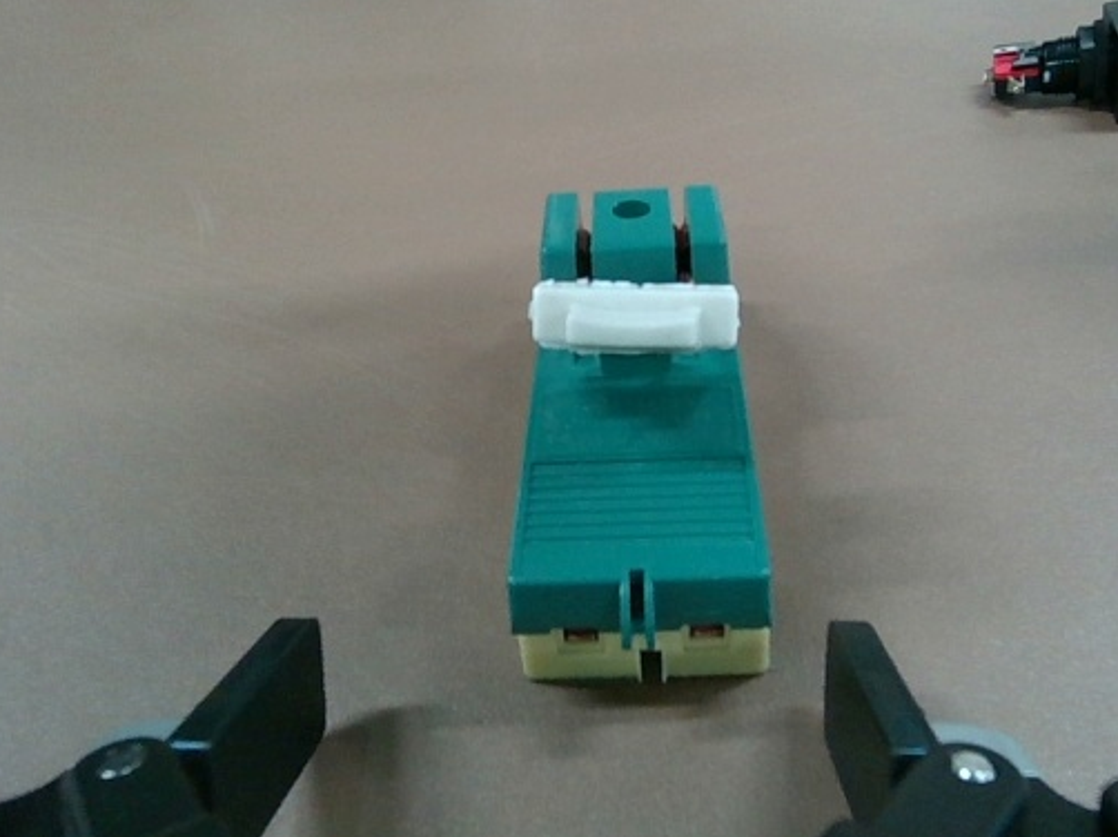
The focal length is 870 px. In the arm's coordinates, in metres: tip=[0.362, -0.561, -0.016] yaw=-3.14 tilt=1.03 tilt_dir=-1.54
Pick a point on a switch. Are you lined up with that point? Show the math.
Switch: pixel (640, 470)
Going straight down, the gripper lands at: (574, 671)
Offset right in the picture: about 0.015 m
Offset up in the picture: about 0.016 m
Picture right, in the arm's axes = (cos(yaw), sin(yaw)) = (cos(-3.14), sin(-3.14)) = (-1.000, -0.002)
Picture up, in the arm's axes = (-sin(yaw), cos(yaw)) = (0.002, -1.000)
Move = offset right * picture right + offset up * picture up = 0.015 * (-1.000, -0.002) + 0.016 * (0.002, -1.000) = (-0.015, -0.016) m
Target = tip + move = (0.362, -0.561) + (-0.015, -0.016) = (0.347, -0.577) m
Length of the move = sqrt((-0.015)^2 + (-0.016)^2) = 0.022 m
Lined up (within 0.02 m)? 0.022 >= 0.02, so no
